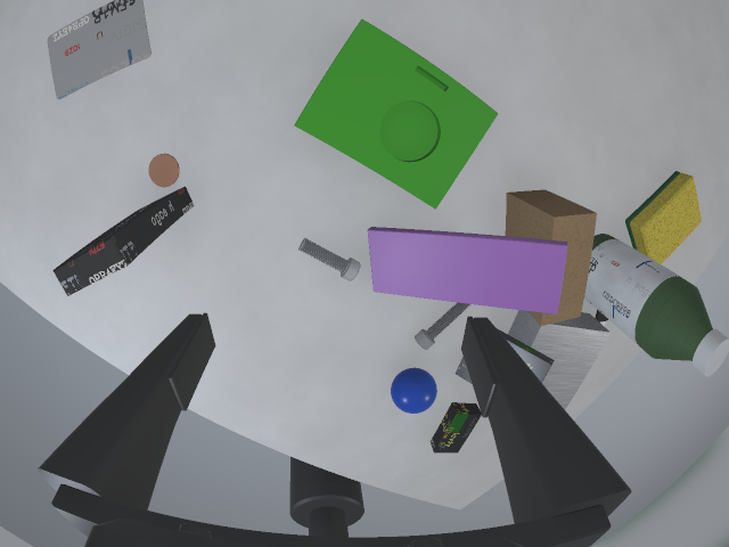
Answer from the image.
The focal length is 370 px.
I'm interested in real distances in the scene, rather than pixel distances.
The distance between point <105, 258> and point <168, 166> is 10.9cm.
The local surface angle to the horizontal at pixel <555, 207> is 90 degrees.
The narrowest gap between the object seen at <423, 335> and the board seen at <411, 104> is 7.8cm.
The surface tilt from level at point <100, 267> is 0 degrees.
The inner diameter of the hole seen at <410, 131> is 3.9cm.
